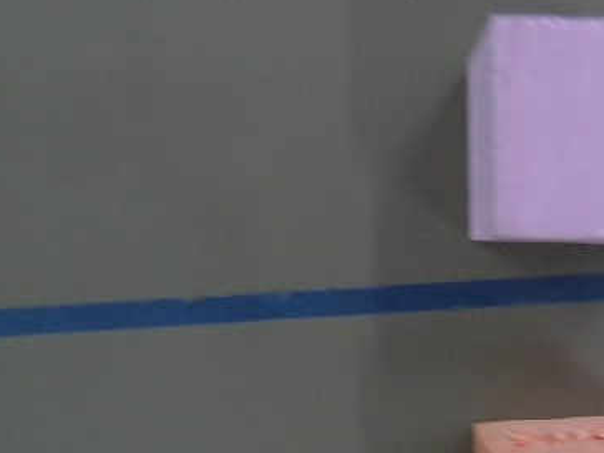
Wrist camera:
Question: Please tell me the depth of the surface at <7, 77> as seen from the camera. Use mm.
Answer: 280

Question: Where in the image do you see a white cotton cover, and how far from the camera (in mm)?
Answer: Not visible.

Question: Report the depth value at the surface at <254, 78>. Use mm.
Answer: 273

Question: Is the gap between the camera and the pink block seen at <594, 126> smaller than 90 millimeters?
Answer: No.

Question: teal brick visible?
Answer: No.

